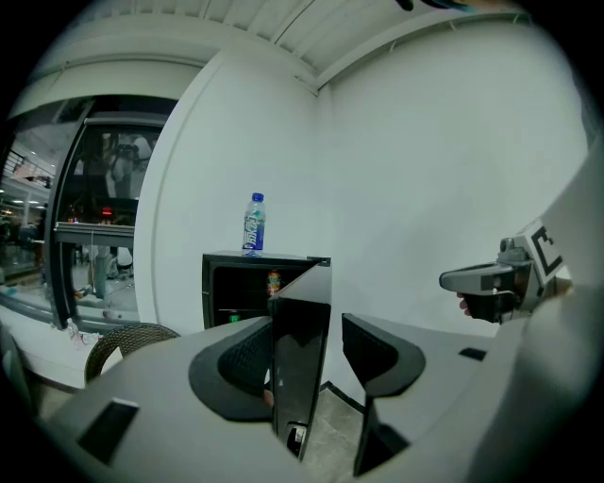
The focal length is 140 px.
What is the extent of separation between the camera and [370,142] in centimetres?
73.2

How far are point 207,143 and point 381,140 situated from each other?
1.00 meters

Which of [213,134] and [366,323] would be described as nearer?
[366,323]

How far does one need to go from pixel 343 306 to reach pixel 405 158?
899mm

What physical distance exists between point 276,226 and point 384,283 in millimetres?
672

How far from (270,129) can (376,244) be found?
0.99 metres

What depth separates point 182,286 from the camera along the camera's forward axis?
553 millimetres

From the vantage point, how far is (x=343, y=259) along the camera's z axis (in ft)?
2.77

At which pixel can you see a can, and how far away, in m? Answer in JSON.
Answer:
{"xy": [274, 282], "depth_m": 0.576}

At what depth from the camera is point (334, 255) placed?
896 mm

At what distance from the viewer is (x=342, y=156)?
2.934 ft

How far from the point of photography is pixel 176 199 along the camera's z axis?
53.7cm

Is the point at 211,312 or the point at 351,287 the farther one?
the point at 351,287

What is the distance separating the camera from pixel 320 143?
1.00m

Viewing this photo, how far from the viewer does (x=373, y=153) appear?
0.72 m

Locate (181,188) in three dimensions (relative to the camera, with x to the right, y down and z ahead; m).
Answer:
(-0.604, -0.268, 0.549)

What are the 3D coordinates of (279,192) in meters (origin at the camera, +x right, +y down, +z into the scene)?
(-0.152, -0.309, 0.852)

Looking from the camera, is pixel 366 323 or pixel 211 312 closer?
pixel 366 323
